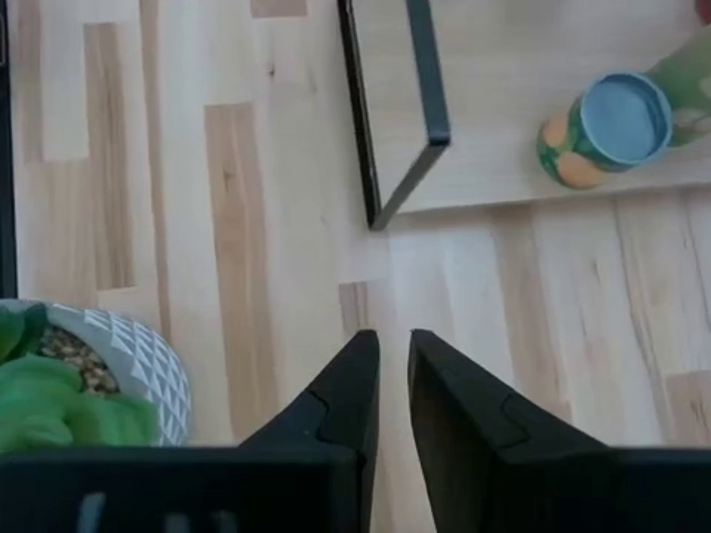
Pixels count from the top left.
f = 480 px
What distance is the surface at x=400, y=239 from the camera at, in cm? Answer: It's roughly 38.4cm from the lens.
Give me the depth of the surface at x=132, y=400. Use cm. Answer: Somewhere near 22.0cm.
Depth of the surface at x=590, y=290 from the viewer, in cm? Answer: Somewhere near 39.9cm.
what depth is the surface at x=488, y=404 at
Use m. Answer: Close to 0.070m.
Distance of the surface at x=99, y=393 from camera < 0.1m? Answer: no
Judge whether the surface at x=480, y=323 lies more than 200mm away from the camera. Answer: yes
